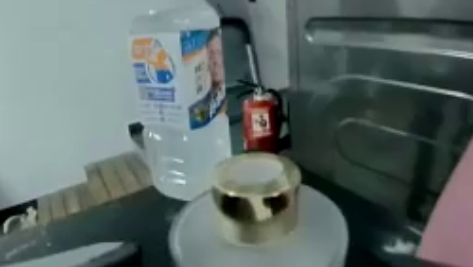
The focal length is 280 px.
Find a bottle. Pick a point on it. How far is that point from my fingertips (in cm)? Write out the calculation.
Where the fingertips would meet: at (224, 242), depth ≈ 10.7 cm
Bottle: at (175, 36), depth ≈ 19.6 cm
Ahead = object depth - fingertip depth = 19.6 - 10.7 = 8.9 cm
Right of the fingertips ≈ -4.1 cm
Down from the fingertips ≈ -10.3 cm
Distance = √(ahead² + right² + down²) = √(8.9² + (-4.1)² + (-10.3)²) = 14.2 cm
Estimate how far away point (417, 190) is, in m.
0.438
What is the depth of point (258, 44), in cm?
237.3
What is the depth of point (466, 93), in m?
0.346
